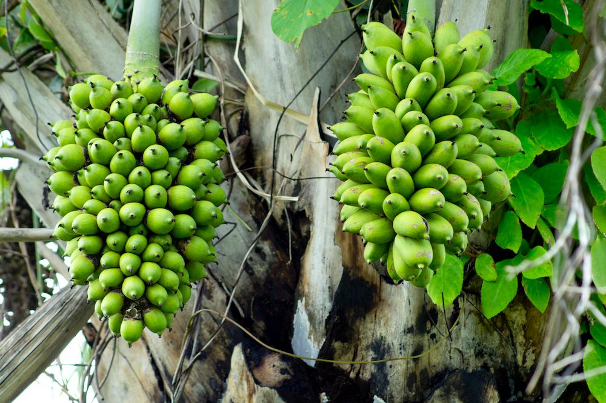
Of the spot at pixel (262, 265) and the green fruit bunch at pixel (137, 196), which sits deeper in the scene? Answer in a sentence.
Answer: The spot at pixel (262, 265) is the farther one.
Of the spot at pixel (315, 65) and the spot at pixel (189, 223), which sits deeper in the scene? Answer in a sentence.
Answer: The spot at pixel (315, 65) is the farther one.
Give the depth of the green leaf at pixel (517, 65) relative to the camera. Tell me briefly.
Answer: 4.1 feet or so.
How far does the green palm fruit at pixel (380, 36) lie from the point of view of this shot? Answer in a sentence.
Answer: The green palm fruit at pixel (380, 36) sits about 3.8 feet away.
